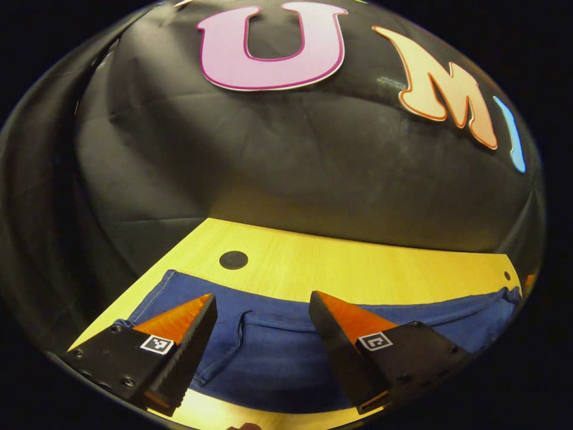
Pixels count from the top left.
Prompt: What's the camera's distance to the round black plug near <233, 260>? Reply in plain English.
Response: The range from the camera to the round black plug near <233, 260> is 34.9 cm.

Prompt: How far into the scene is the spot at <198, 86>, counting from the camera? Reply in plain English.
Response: From where the picture was taken, the spot at <198, 86> is about 32.0 cm away.

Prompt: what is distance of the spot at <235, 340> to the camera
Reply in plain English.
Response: The spot at <235, 340> sits 19.1 cm from the camera.

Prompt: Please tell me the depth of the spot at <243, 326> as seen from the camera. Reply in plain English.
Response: From where the picture was taken, the spot at <243, 326> is about 21.4 cm away.

